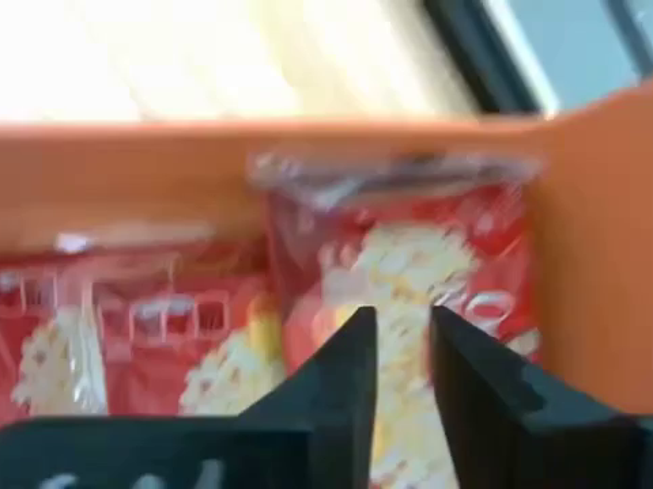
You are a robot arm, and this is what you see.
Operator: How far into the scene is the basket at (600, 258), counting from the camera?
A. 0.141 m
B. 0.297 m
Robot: A.
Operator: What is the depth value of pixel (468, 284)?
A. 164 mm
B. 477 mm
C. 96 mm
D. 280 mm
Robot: A.
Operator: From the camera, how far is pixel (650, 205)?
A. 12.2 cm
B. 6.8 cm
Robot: A.
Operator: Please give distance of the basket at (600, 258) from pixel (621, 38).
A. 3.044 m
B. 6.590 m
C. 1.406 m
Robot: C.
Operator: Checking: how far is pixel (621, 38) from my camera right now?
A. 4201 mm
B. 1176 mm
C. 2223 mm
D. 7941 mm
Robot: B.
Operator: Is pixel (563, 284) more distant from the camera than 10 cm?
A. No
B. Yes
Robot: B.
